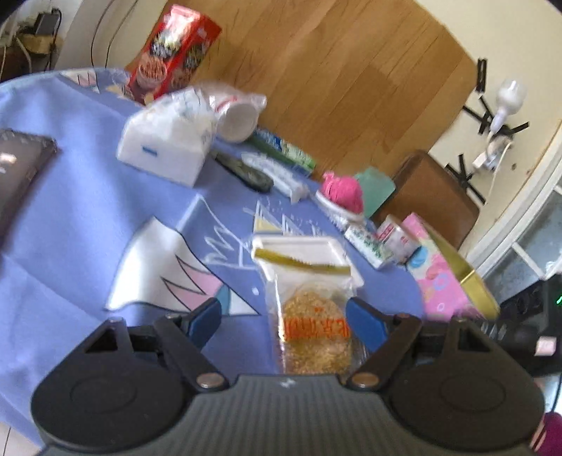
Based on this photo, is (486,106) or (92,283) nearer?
(92,283)

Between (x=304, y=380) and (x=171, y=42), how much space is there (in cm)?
45.3

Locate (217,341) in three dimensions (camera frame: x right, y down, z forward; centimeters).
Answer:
(-4.0, 5.9, 14.0)

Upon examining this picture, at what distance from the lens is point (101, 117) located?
0.745 feet

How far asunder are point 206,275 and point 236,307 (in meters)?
0.029

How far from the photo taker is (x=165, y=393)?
5.0 cm

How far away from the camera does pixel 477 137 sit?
0.524 metres

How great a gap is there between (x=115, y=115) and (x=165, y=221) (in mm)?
202

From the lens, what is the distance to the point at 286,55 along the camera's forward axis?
1.469 ft

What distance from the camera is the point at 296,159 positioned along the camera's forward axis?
50.9cm

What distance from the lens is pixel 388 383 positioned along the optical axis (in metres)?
0.059

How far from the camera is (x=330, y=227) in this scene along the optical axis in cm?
37.2

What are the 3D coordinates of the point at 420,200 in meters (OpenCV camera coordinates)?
(0.336, -0.102, 0.597)

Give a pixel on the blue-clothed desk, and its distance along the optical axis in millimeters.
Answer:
[70,196], 138 millimeters

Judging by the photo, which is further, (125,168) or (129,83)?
(129,83)

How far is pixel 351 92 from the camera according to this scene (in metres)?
0.491

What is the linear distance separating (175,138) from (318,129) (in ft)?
1.339

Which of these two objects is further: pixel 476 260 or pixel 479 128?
pixel 476 260
